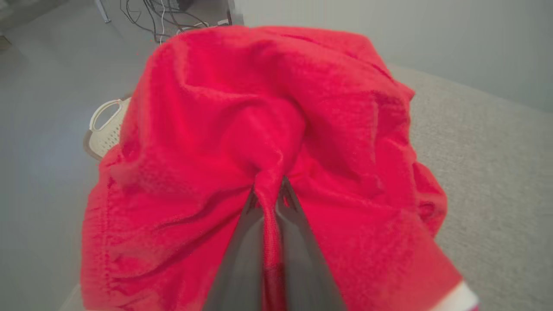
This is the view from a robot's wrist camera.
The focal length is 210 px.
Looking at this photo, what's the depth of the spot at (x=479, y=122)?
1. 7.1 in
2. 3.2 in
1
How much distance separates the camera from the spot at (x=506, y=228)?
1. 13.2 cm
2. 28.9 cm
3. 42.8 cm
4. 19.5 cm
1
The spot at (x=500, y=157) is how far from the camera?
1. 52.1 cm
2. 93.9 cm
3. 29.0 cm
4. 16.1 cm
4
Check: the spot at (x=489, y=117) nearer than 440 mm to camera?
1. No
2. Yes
2
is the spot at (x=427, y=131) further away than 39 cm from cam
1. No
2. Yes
1
